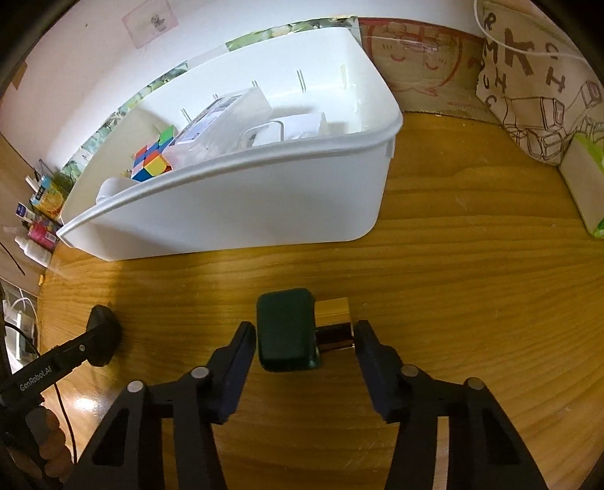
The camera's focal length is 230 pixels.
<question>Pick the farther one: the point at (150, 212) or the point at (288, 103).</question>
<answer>the point at (288, 103)</answer>
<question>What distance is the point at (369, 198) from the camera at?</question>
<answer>10.7 centimeters</answer>
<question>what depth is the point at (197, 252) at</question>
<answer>17.0 centimeters</answer>
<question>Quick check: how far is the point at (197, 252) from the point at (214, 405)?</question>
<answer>13.3 centimeters</answer>
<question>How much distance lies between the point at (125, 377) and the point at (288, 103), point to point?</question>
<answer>33.8 centimeters</answer>
